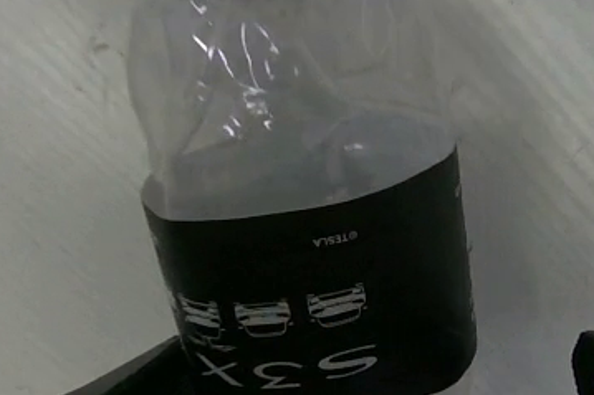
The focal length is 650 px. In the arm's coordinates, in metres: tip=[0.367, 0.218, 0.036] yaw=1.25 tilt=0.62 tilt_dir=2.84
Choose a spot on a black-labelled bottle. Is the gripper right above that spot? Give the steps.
Black-labelled bottle: pixel (315, 295)
Where the gripper would land: (386, 331)
Offset right in the picture ≈ -0.010 m
Offset up in the picture ≈ 0.021 m
Picture right, in the arm's axes = (cos(yaw), sin(yaw)) = (cos(1.25), sin(1.25)) = (0.315, 0.949)
Picture up, in the arm's axes = (-sin(yaw), cos(yaw)) = (-0.949, 0.315)
Move = offset right × picture right + offset up × picture up = -0.010 × (0.315, 0.949) + 0.021 × (-0.949, 0.315) = (-0.023, -0.003) m
Target = tip + move = (0.367, 0.218) + (-0.023, -0.003) = (0.344, 0.215) m
Distance to move = √((-0.023)² + (-0.003)²) = 0.023 m
Lined up (within 0.02 m)? 0.023 ≥ 0.02, so no
